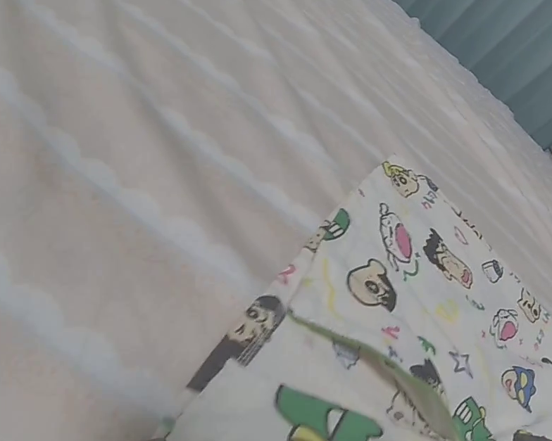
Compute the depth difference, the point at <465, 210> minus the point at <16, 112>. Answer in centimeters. 20.5 centimetres
